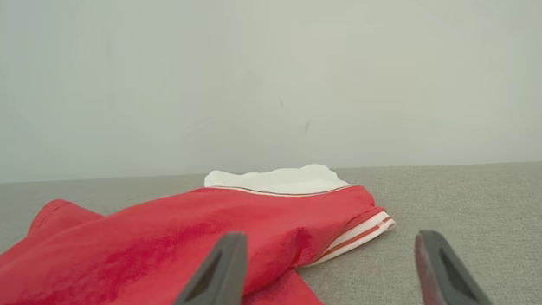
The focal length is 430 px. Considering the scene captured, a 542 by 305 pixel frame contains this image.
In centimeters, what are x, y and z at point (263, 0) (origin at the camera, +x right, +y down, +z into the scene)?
(-0.6, -18.4, 54.6)

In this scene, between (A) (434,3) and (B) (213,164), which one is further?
(B) (213,164)

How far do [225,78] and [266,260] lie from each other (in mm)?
382

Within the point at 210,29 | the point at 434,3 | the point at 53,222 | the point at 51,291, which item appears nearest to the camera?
the point at 51,291

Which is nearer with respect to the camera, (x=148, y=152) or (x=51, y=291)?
(x=51, y=291)

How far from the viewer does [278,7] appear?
1.785 ft

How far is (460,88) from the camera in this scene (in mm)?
521

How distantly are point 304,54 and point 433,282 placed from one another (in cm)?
49.6

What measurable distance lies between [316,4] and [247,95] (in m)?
0.150

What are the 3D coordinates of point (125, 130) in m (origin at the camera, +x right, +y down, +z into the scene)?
(-0.206, -0.030, 0.662)

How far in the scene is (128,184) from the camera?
48.5 centimetres

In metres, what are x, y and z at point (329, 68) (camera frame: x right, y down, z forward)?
(0.077, -0.107, 0.556)

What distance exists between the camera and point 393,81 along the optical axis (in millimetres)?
539

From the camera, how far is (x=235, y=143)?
24.74 inches

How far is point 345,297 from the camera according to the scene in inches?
10.06

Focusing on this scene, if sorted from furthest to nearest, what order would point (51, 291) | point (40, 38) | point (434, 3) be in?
point (40, 38) → point (434, 3) → point (51, 291)

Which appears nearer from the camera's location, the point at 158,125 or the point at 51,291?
the point at 51,291

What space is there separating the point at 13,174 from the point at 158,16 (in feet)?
1.221

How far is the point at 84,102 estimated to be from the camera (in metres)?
0.661

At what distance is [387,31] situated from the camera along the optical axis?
0.521 m

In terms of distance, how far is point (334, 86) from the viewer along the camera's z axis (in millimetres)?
562

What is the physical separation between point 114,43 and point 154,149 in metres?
0.150

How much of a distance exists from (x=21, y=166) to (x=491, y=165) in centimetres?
69.4
